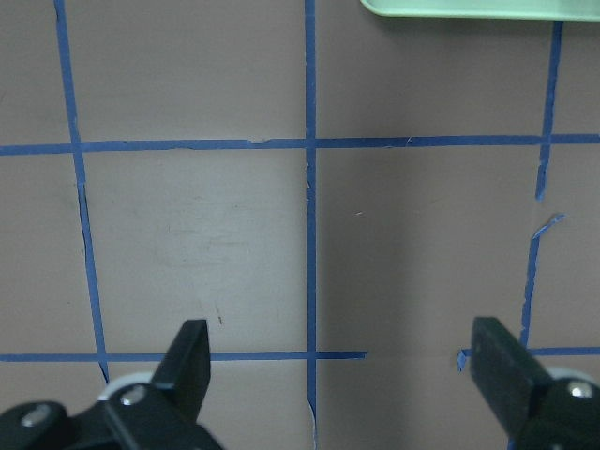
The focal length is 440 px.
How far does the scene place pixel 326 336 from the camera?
0.489 meters

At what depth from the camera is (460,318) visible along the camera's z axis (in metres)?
0.485

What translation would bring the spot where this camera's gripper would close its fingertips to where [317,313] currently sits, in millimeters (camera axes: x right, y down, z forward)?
(-1, 61, 324)

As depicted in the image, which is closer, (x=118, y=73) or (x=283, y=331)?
(x=118, y=73)

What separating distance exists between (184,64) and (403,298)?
0.331 m

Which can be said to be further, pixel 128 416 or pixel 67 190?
pixel 67 190

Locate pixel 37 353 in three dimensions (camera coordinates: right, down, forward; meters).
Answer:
(-0.305, 0.148, 0.495)

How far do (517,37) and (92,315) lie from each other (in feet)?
1.719

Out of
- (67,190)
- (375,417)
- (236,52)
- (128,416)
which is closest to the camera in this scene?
(128,416)

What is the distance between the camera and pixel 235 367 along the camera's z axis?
1.632 ft

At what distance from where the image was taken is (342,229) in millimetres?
462

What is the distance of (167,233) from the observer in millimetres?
462

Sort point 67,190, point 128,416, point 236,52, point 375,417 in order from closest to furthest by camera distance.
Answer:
point 128,416
point 236,52
point 67,190
point 375,417

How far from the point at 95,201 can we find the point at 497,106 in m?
0.419

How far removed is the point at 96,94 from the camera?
43.1cm

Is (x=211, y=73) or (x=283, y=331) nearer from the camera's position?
(x=211, y=73)

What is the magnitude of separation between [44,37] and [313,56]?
0.849 ft

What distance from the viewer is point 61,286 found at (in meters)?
0.476

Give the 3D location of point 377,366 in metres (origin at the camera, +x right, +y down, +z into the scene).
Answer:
(0.079, 0.162, 0.498)

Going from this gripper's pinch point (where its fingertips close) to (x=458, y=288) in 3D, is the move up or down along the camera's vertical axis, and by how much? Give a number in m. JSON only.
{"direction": "down", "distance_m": 0.032}

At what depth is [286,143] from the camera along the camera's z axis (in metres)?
0.442

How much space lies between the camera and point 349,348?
1.617ft

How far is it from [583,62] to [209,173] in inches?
15.13

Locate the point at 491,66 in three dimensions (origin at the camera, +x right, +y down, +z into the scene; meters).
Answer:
(0.179, -0.153, 0.426)

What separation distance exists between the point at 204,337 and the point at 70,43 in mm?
401

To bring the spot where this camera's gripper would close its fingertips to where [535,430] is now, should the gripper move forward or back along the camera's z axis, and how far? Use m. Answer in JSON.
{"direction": "back", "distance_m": 0.080}

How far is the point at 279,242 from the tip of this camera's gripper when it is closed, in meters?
0.308
